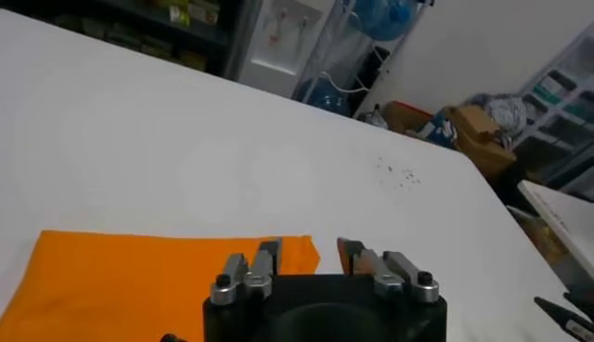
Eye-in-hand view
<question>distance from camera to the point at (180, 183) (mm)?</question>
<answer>391 mm</answer>
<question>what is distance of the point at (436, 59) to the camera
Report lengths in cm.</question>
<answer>200.7 cm</answer>
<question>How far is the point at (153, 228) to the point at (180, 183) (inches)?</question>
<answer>2.9 in</answer>
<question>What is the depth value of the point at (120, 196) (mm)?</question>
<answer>344 mm</answer>
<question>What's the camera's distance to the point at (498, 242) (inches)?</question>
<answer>24.0 in</answer>
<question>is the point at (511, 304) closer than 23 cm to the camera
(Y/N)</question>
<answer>N</answer>
